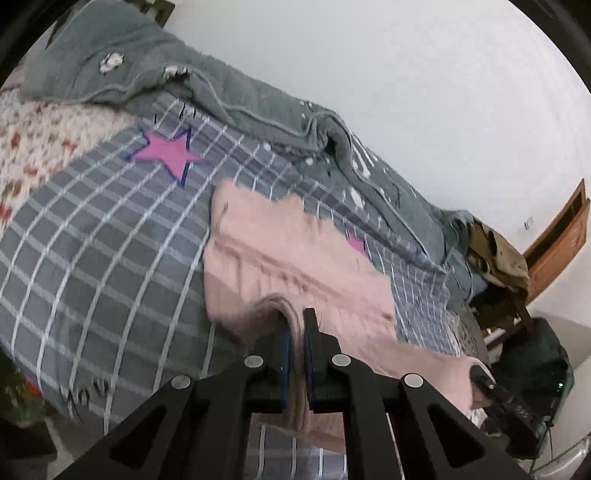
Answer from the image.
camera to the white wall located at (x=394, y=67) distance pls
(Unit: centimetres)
69.8 centimetres
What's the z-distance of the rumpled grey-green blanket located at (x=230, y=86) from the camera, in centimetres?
48.3 centimetres
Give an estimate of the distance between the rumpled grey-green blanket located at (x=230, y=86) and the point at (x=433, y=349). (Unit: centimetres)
82.4 centimetres
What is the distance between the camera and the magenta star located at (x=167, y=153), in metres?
0.361 metres
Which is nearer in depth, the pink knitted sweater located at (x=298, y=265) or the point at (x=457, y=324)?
the pink knitted sweater located at (x=298, y=265)
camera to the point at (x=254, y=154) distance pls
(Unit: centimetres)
48.6 centimetres
